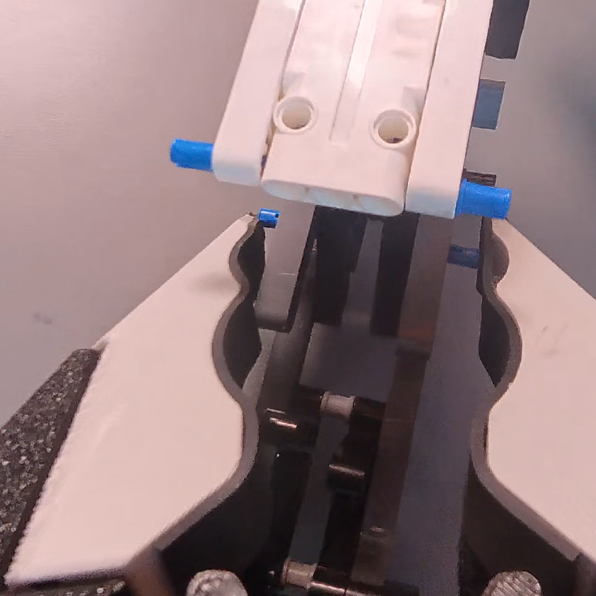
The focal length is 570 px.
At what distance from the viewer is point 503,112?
21.7 centimetres

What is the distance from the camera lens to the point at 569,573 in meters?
0.062

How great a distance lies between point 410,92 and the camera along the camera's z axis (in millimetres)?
91

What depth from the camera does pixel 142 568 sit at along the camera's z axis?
2.60 inches

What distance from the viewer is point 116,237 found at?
16.8 centimetres

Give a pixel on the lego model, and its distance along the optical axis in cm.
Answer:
[367, 46], 9.5 cm

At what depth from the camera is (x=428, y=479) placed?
17.2 cm

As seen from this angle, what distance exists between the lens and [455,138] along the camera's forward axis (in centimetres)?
8.7

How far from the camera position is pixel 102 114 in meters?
0.176
